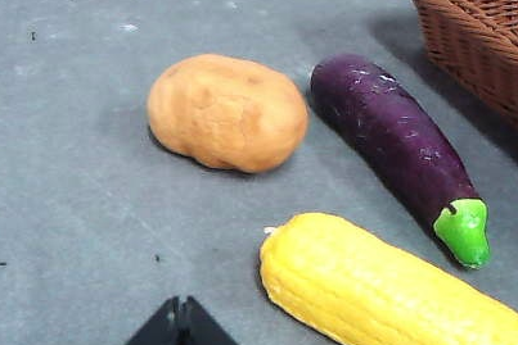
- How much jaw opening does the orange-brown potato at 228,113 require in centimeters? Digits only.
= 6.0
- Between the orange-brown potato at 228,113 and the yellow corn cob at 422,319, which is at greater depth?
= orange-brown potato
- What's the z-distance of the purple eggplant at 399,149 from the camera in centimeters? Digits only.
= 31.3
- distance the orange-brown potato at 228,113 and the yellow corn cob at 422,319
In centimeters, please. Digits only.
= 14.0
